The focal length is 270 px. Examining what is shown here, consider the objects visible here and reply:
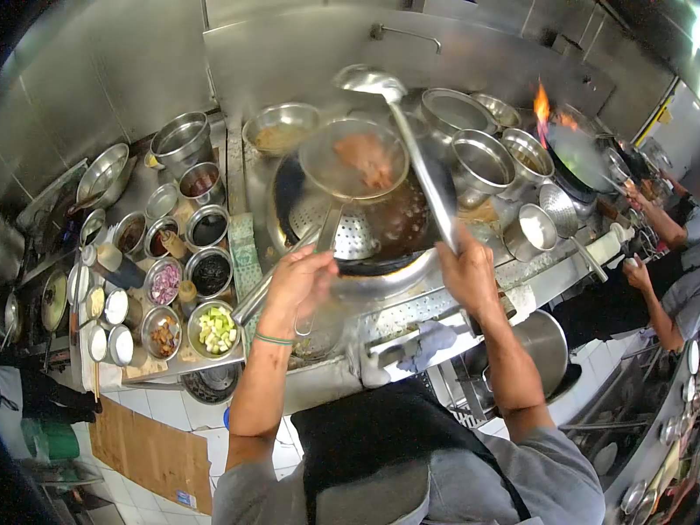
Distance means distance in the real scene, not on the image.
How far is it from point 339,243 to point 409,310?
27.7 cm

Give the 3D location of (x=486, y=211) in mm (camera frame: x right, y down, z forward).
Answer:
(467, -174, 833)

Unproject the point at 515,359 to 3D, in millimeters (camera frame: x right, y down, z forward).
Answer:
(241, 146, 327)

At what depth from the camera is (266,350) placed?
0.35 m

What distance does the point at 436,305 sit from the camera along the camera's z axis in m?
0.70

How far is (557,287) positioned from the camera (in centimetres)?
72.2

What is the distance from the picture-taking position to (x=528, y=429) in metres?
0.28

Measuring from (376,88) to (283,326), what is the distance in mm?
376

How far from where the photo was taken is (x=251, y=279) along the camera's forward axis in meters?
0.68

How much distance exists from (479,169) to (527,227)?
25.5cm

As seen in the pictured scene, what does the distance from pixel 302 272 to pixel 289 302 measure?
44 mm

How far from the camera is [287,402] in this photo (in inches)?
21.41

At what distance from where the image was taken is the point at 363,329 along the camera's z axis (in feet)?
2.19

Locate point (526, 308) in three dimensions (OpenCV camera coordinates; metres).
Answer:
(0.505, 0.139, 0.651)

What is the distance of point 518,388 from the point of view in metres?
0.32

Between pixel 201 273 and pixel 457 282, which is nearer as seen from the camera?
pixel 457 282

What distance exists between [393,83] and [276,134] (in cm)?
69.0

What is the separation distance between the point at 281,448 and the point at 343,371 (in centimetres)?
86.1

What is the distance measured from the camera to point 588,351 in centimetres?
122.3
